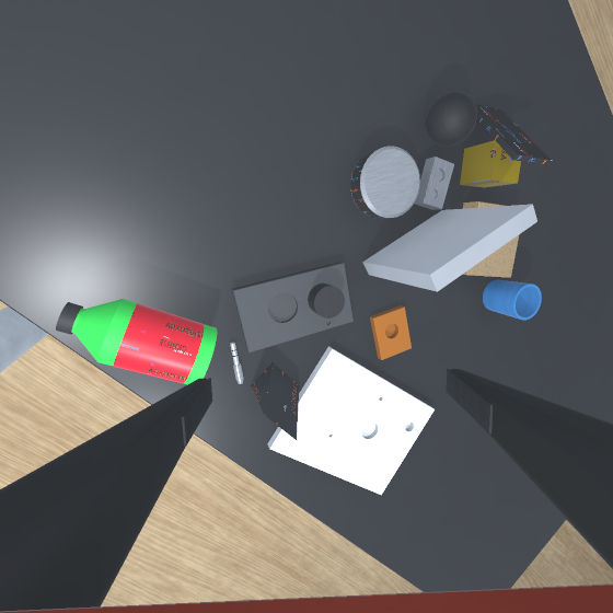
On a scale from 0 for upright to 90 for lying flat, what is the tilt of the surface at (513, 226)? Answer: 89°
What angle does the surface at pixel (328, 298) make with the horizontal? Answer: 0°
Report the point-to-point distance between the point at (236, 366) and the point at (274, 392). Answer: 6 cm
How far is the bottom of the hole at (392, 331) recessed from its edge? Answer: 1 cm
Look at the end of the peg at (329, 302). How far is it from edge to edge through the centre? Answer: 4 cm
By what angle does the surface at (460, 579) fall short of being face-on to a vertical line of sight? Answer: 0°
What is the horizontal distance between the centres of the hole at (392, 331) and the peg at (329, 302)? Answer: 12 cm
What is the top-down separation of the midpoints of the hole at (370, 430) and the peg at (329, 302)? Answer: 22 cm
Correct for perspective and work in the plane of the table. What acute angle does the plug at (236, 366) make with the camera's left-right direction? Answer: 82°
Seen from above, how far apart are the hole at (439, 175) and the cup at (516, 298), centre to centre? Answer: 22 cm
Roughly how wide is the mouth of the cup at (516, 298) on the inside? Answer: 5 cm
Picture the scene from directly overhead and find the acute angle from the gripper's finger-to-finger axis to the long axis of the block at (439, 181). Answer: 74°
